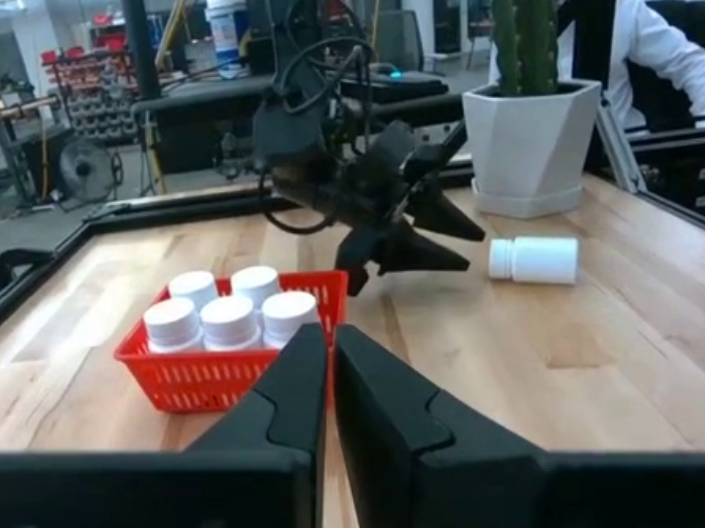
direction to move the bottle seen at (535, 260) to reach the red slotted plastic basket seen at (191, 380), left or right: left
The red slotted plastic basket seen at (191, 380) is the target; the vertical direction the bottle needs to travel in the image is down.
